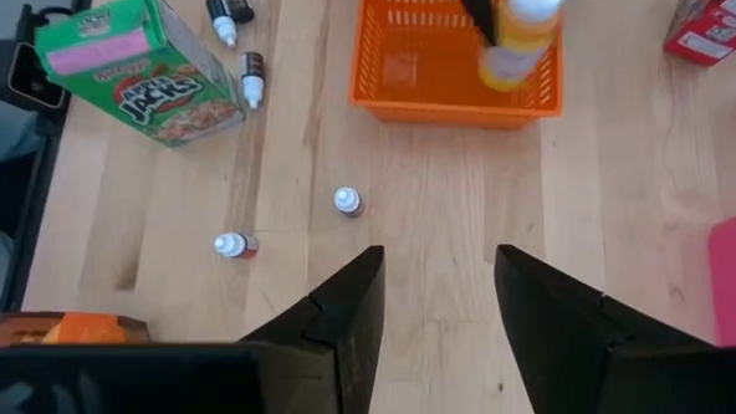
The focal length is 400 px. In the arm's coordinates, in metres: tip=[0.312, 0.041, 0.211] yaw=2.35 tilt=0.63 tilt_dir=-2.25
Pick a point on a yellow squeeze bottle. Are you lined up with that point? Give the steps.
Yellow squeeze bottle: pixel (529, 9)
Going straight down, the gripper lands at: (434, 290)
Gap right in the image ≈ 0.059 m
Gap up in the image ≈ 0.161 m
Image right, in the arm's axes = (cos(yaw), sin(yaw)) = (cos(2.35), sin(2.35)) = (-0.703, 0.711)
Image up, in the arm's axes = (-sin(yaw), cos(yaw)) = (-0.711, -0.703)
Move = gap right * image right + gap up * image up = 0.059 * (-0.703, 0.711) + 0.161 * (-0.711, -0.703) = (-0.156, -0.071) m
New position = tip + move = (0.312, 0.041) + (-0.156, -0.071) = (0.156, -0.030) m
Length of the move = sqrt((-0.156)^2 + (-0.071)^2) = 0.171 m
Lined up (within 0.02 m)? 0.171 >= 0.02, so no
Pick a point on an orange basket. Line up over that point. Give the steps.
Orange basket: pixel (415, 78)
Going straight down, the gripper lands at: (434, 290)
Gap right in the image ≈ -0.013 m
Gap up in the image ≈ 0.179 m
Image right, in the arm's axes = (cos(yaw), sin(yaw)) = (cos(2.35), sin(2.35)) = (-0.703, 0.711)
Image up, in the arm's axes = (-sin(yaw), cos(yaw)) = (-0.711, -0.703)
Move = gap right * image right + gap up * image up = -0.013 * (-0.703, 0.711) + 0.179 * (-0.711, -0.703) = (-0.118, -0.135) m
New position = tip + move = (0.312, 0.041) + (-0.118, -0.135) = (0.194, -0.094) m
Length of the move = sqrt((-0.118)^2 + (-0.135)^2) = 0.179 m
Lined up before the move (within 0.02 m)? 0.179 >= 0.02, so no
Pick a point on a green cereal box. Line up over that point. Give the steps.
Green cereal box: pixel (122, 54)
Going straight down, the gripper lands at: (434, 290)
Gap right in the image ≈ -0.182 m
Gap up in the image ≈ 0.129 m
Image right, in the arm's axes = (cos(yaw), sin(yaw)) = (cos(2.35), sin(2.35)) = (-0.703, 0.711)
Image up, in the arm's axes = (-sin(yaw), cos(yaw)) = (-0.711, -0.703)
Move = gap right * image right + gap up * image up = -0.182 * (-0.703, 0.711) + 0.129 * (-0.711, -0.703) = (0.036, -0.220) m
New position = tip + move = (0.312, 0.041) + (0.036, -0.220) = (0.348, -0.179) m
Length of the move = sqrt(0.036^2 + (-0.220)^2) = 0.223 m
Lined up before the move (within 0.02 m)? 0.223 >= 0.02, so no
